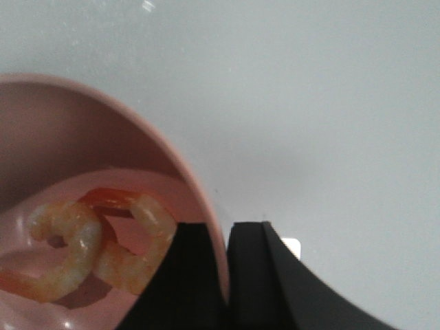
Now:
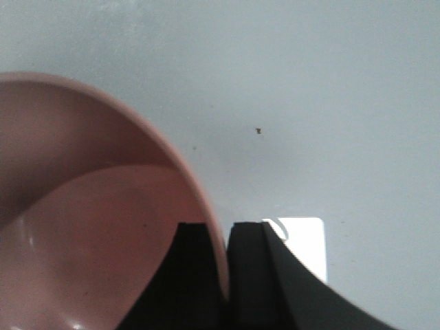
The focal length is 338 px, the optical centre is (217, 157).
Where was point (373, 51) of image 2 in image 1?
[404, 141]
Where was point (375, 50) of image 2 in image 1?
[405, 140]
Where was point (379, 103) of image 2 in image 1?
[406, 200]
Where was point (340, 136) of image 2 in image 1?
[362, 234]
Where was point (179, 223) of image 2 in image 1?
on the gripper
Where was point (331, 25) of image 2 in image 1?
[360, 108]
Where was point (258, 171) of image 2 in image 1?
hidden
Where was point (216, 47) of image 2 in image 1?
[229, 124]
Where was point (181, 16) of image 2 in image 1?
[191, 85]
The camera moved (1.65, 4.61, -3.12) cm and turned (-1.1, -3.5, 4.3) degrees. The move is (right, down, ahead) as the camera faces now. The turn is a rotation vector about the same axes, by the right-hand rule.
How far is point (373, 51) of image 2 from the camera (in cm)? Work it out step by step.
In image 1: (404, 141)
Lens distortion: small
Without the rotation = (404, 141) rotated by (1.1, 3.5, -4.3) degrees = (430, 118)
Shift in y = 118 - 51 = 67 px
Pixels from centre = 118 - 157 = -39 px
Depth = (focal length × move down - pixels from centre × move ahead) / shift = (338 × 4.61 - (-39) × (-3.12)) / 67 = (1558.18 - 121.68) / 67 = 1436.5 / 67 = 21.4 cm
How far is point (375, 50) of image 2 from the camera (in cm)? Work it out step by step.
In image 1: (405, 140)
Lens distortion: small
Without the rotation = (405, 140) rotated by (1.1, 3.5, -4.3) degrees = (431, 117)
Shift in y = 117 - 50 = 67 px
Pixels from centre = 117 - 157 = -40 px
Depth = (focal length × move down - pixels from centre × move ahead) / shift = (338 × 4.61 - (-40) × (-3.12)) / 67 = (1558.18 - 124.8) / 67 = 1433.38 / 67 = 21.4 cm
